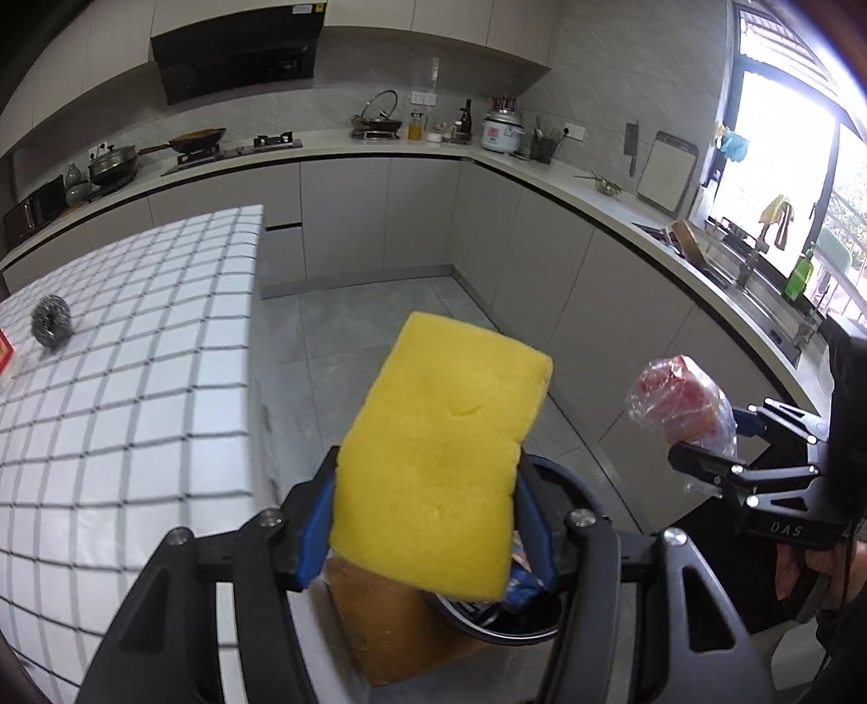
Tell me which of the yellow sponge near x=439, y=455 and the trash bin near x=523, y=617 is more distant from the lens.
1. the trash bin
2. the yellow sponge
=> 1.
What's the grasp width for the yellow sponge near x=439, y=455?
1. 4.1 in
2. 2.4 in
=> 2.
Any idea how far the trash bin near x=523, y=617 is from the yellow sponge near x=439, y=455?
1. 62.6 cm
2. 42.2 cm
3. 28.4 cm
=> 2.
